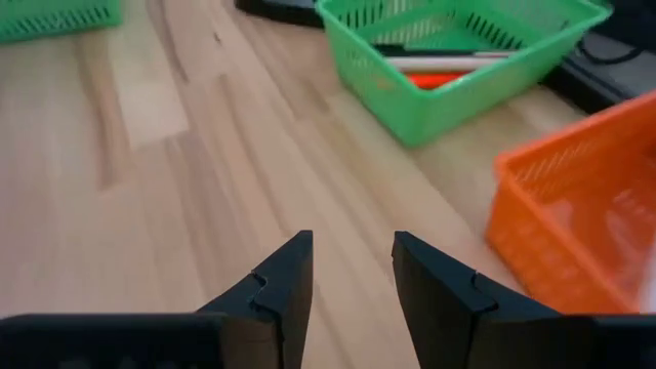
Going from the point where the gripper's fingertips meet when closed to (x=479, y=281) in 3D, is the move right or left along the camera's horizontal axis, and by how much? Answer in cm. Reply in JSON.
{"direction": "right", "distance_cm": 2.2}

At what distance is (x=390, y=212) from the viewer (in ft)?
0.635

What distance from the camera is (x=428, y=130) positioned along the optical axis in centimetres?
20.3

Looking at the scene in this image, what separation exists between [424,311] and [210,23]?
1.073 feet

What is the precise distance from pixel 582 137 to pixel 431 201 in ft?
0.258

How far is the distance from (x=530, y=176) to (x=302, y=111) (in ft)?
0.496

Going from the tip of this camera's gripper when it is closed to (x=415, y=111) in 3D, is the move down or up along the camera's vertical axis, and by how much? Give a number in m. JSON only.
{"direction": "up", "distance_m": 0.059}

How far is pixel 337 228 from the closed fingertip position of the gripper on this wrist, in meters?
0.080

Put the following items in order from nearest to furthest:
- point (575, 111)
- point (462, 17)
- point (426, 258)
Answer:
1. point (426, 258)
2. point (575, 111)
3. point (462, 17)

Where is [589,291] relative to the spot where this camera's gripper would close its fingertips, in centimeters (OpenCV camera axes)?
(8.5, 1.9, 1.0)

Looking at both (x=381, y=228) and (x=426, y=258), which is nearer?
(x=426, y=258)

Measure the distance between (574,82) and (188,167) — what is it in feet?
0.891

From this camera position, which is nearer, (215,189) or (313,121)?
(215,189)

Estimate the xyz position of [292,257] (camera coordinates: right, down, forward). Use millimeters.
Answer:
(-8, 18, 83)

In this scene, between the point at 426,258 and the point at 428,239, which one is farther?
the point at 428,239

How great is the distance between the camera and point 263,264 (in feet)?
0.257

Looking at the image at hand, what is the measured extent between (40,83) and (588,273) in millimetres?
376

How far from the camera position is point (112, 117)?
244 mm

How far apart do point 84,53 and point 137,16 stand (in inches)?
2.63

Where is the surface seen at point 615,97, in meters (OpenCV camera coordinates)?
(0.191, -0.058, 0.218)

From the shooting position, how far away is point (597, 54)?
156.3 centimetres

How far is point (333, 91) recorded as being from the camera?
10.02 inches

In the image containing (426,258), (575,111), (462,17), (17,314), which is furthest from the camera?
(462,17)

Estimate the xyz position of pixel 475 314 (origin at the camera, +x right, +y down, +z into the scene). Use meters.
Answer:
(0.027, 0.023, 0.060)

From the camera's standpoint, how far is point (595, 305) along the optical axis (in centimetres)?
12.1

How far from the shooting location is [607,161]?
0.617 feet

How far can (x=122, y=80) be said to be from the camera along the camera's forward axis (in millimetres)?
268
